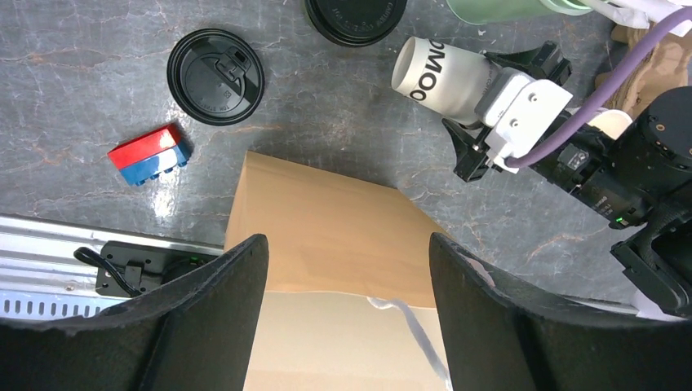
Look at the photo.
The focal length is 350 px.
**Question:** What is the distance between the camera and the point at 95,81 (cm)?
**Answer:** The point at 95,81 sits about 35.0 centimeters away.

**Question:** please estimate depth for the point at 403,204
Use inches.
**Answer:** Somewhere near 16.6 inches.

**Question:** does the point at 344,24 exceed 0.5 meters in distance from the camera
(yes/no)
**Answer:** no

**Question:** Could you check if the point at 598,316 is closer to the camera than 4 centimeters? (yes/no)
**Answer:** no

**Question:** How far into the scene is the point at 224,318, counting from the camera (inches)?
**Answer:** I'd say 3.8 inches.

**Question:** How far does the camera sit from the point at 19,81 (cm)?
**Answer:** Roughly 33.4 centimeters from the viewpoint.

